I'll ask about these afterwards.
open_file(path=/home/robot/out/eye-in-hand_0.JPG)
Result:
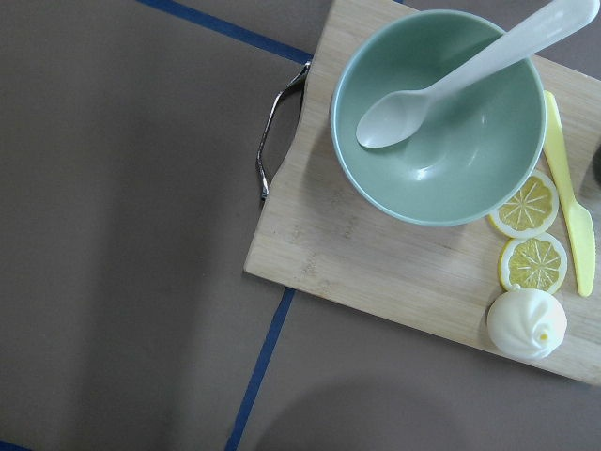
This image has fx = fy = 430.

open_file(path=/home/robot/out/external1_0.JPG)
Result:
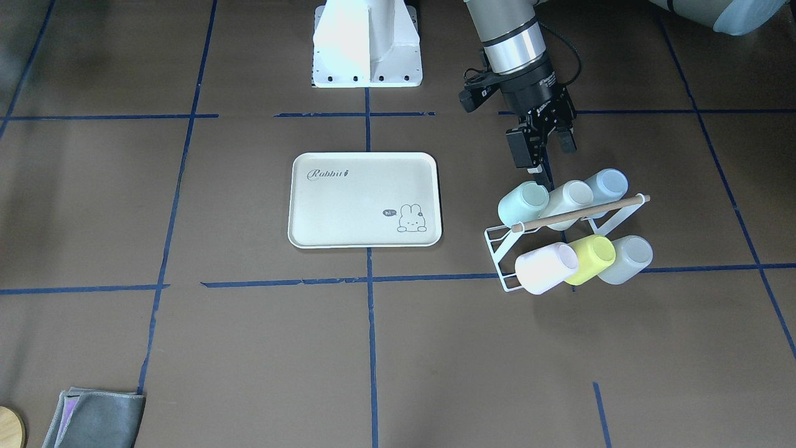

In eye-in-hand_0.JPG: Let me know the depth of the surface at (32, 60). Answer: 33.8 cm
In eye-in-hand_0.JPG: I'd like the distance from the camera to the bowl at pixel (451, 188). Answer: 31.2 cm
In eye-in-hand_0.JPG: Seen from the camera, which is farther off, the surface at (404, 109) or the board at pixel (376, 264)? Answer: The board at pixel (376, 264)
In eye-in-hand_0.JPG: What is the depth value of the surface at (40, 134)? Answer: 34.2 cm
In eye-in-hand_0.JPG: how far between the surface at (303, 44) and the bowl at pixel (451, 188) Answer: 16.1 cm
